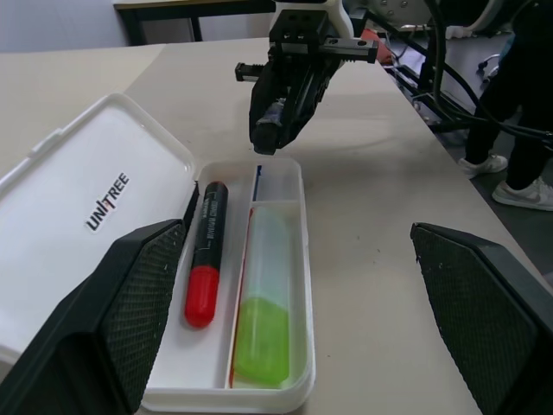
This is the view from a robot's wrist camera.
<question>Check: point (x=441, y=316) nearer than 4.6 centimetres to camera?</question>
<answer>no</answer>
<question>Could you estimate how far point (x=166, y=224) is from the camera?</question>
<answer>9.6 centimetres</answer>
<question>Measured from the camera, is point (x=210, y=122) farther than point (x=291, y=272)?</question>
<answer>yes</answer>
